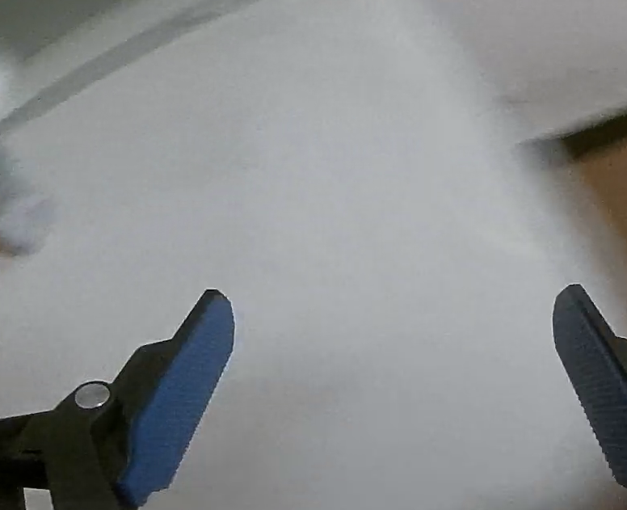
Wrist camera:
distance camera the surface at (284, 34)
The scene depth at the surface at (284, 34) is 29.2 cm.
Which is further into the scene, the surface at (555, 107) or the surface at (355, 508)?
Checking the surface at (555, 107) against the surface at (355, 508), the farther from the camera turns out to be the surface at (555, 107).
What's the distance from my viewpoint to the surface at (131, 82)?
Relative to the camera, the surface at (131, 82) sits at a depth of 35.4 cm.
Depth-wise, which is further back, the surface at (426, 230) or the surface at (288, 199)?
For the surface at (426, 230) versus the surface at (288, 199), the deeper object is the surface at (288, 199).
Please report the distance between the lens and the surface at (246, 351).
The surface at (246, 351) sits 18.2 cm from the camera.
